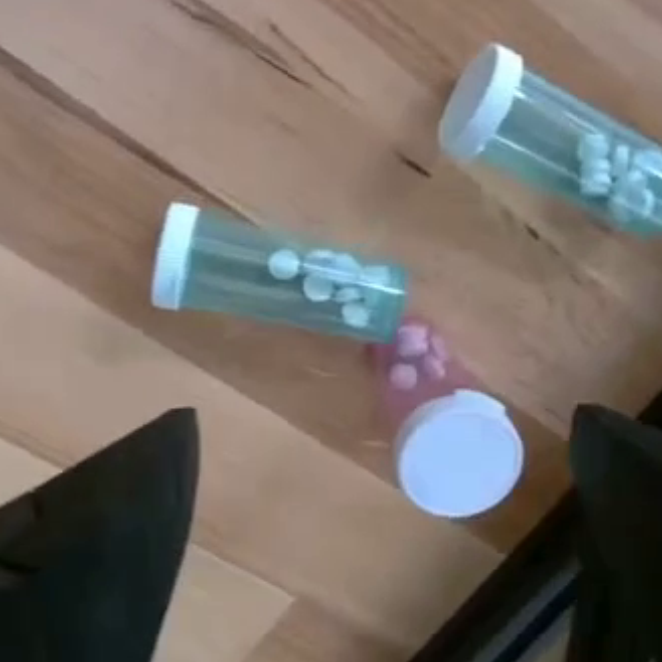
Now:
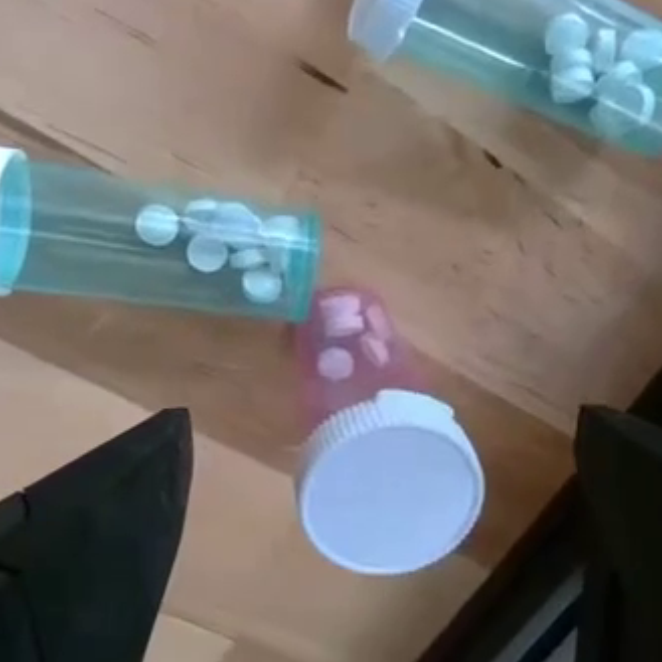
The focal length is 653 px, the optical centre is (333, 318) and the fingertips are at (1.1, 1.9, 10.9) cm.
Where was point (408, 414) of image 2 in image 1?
[475, 406]
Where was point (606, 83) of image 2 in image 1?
[620, 185]
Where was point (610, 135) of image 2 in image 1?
[621, 221]
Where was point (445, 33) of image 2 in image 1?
[512, 146]
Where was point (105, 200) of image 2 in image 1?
[252, 245]
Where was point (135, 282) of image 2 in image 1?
[264, 305]
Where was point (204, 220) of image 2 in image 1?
[319, 264]
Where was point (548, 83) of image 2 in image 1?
[578, 182]
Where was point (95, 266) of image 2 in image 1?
[236, 292]
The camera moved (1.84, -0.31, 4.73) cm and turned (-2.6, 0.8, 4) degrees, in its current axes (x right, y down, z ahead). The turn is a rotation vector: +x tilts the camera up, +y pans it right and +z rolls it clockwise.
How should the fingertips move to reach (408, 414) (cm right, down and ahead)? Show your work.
Same point in image 1: (475, 406)
Lens distortion: small
Without the rotation = (475, 406) rotated by (2.6, -0.8, -4) degrees = (470, 366)
Parallax in x = 470 − 408 = 62 px
Pixels from centre = 470 − 333 = 137 px
Depth = (focal length × move right − pixels from centre × move ahead) / parallax = (653 × 1.84 − 137 × 4.73) / 62 = (1201.52 − 648.01) / 62 = 553.51 / 62 = 8.9 cm
Right of the camera = (x − centre x) × depth / focal length = (408 − 333) × 8.9 / 653 = 1.0 cm
Down from the camera = (y − centre y) × depth / focal length = (414 − 318) × 8.9 / 653 = 1.3 cm
From the fingertips = (right, down, depth) − fingertips = (1.0, 1.3, 8.9) − (1.1, 1.9, 10.9) = (-0.1, -0.6, -2.0) cm
Between the fingers? maybe
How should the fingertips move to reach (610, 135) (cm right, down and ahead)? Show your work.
Same point in image 1: (621, 221)
Lens distortion: small
Without the rotation = (621, 221) rotated by (2.6, -0.8, -4) degrees = (604, 172)
Parallax in y = 172 − 135 = 37 px
Pixels from centre = 172 − 318 = -146 px
Depth = (focal length × move down − pixels from centre × move ahead) / parallax = (653 × (-0.31) − (-146) × 4.73) / 37 = (-202.43 − (-690.58)) / 37 = 488.15 / 37 = 13.2 cm
Right of the camera = (x − centre x) × depth / focal length = (610 − 333) × 13.2 / 653 = 5.6 cm
Down from the camera = (y − centre y) × depth / focal length = (135 − 318) × 13.2 / 653 = -3.7 cm
From the fingertips = (right, down, depth) − fingertips = (5.6, -3.7, 13.2) − (1.1, 1.9, 10.9) = (4.5, -5.6, 2.3) cm
Between the fingers? no
